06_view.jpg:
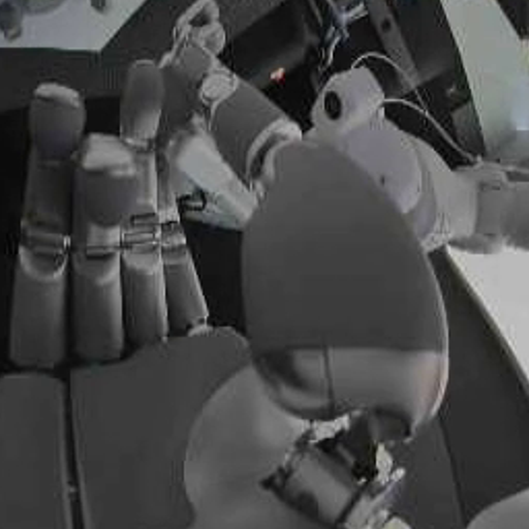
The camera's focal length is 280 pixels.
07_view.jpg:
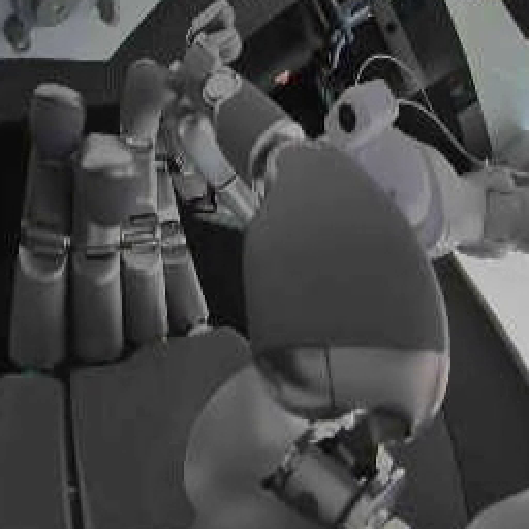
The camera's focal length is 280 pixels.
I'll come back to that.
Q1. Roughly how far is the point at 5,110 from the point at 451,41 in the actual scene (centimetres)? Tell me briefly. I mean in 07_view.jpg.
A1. I get 130.2 cm.

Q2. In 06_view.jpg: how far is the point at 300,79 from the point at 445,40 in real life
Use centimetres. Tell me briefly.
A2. My estimate is 158.5 cm.

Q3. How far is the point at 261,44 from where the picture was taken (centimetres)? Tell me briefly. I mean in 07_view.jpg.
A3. Roughly 118.3 cm from the viewpoint.

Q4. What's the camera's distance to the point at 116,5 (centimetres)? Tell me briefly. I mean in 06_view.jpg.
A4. The depth is 20.5 cm.

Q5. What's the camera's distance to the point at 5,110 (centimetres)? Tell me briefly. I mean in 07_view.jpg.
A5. About 20.0 cm.

